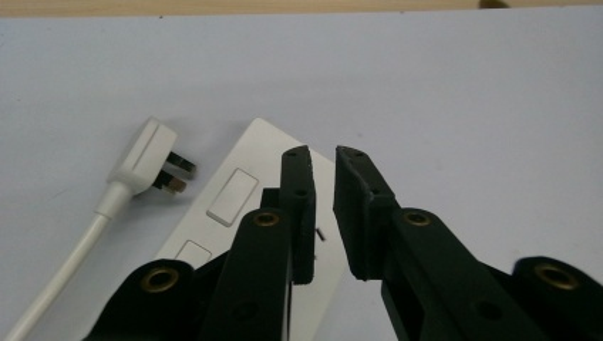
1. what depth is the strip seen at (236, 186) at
6.5 in
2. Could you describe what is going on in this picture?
A black two-fingered gripper reaches in from the bottom over a pale surface. Beneath it lies a white power strip with rectangular switches, and to the left is a white plug on a white cable. A wood-coloured band runs along the top edge of the view.
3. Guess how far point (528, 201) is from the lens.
9.6 in
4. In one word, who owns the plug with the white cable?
Unknown
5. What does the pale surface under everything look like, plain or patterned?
It looks mostly plain, with a few small dark specks.
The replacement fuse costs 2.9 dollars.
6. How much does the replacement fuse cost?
The replacement fuse costs 2.9 dollars.
